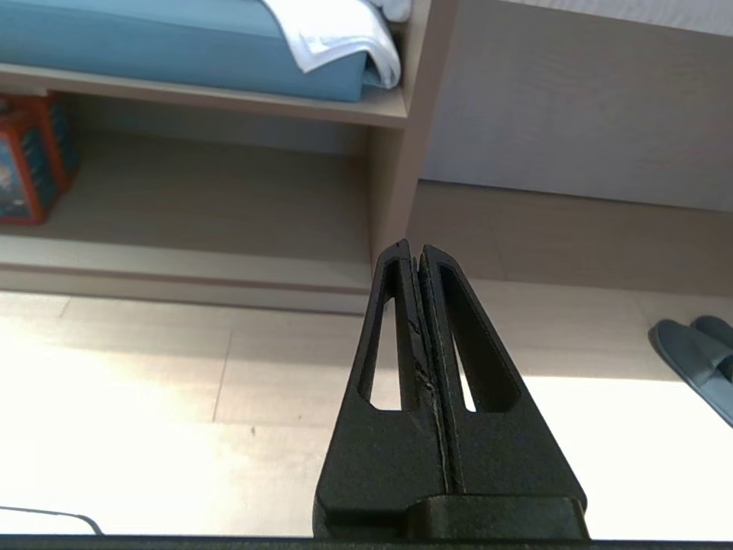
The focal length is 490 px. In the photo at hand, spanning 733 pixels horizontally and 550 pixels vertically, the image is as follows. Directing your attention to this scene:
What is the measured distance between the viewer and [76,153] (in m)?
1.09

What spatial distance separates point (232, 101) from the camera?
27.33 inches

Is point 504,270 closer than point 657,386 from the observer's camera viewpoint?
No

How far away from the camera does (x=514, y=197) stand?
138.6 cm

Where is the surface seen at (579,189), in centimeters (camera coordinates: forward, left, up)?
(142.2, -62.5, 24.8)

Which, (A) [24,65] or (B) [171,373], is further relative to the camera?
(B) [171,373]

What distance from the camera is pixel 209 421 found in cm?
79.3

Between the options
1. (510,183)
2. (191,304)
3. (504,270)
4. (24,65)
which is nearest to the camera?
(24,65)

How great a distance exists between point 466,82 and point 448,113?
86 mm

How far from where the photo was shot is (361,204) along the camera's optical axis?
1140mm

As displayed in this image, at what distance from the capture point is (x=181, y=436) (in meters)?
0.77

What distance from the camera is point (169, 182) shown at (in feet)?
3.63

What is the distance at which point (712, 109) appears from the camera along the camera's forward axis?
4.159 feet

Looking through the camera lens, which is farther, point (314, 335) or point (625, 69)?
point (625, 69)

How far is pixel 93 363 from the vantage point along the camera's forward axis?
0.84 meters

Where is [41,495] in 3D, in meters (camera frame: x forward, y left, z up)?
(0.680, 0.444, -0.302)

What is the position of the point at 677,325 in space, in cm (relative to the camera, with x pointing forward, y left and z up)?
(105.1, -68.0, -11.1)

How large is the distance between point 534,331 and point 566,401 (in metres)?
0.17

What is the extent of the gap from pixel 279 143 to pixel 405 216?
1.857 feet

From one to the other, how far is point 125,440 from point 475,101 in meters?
1.06

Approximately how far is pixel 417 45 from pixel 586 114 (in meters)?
0.78

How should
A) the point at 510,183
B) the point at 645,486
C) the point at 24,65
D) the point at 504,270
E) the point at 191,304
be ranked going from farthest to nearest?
1. the point at 510,183
2. the point at 504,270
3. the point at 191,304
4. the point at 645,486
5. the point at 24,65

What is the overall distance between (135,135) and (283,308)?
24.45 inches
